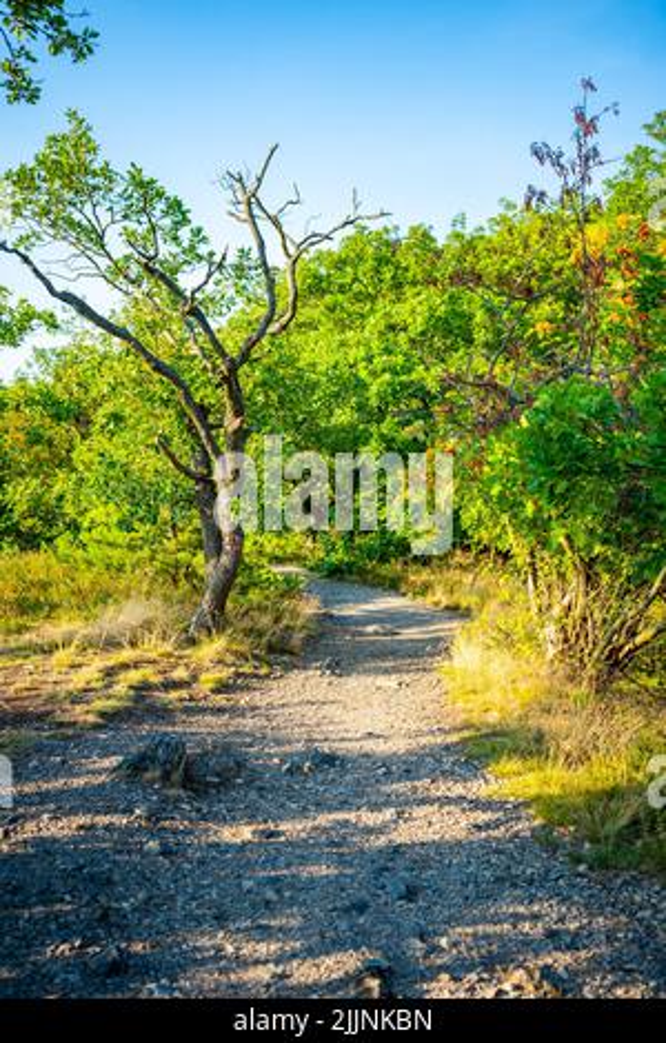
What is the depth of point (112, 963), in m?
3.678
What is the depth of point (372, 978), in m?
3.621
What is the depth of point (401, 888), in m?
4.582
